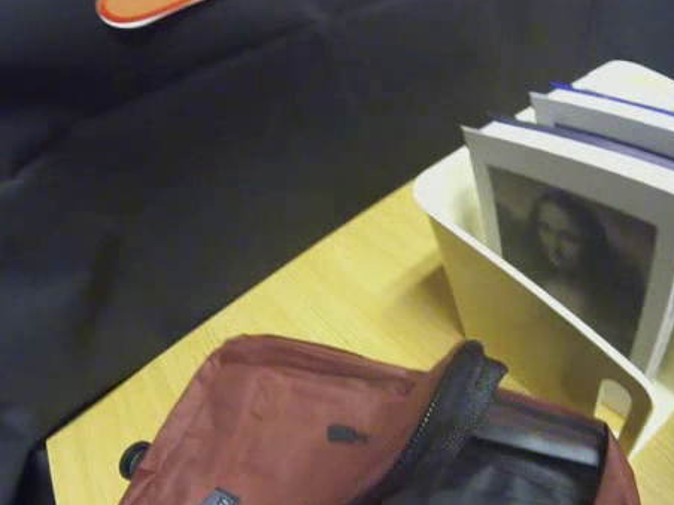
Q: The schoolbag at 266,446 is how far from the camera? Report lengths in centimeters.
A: 35.5 cm.
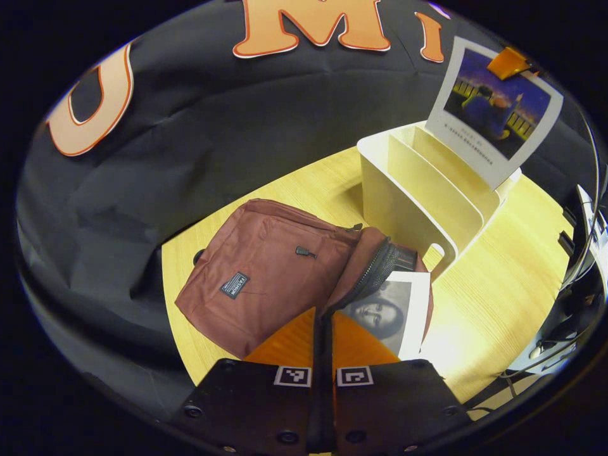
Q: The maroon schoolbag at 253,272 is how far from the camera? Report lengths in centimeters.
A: 32.4 cm.
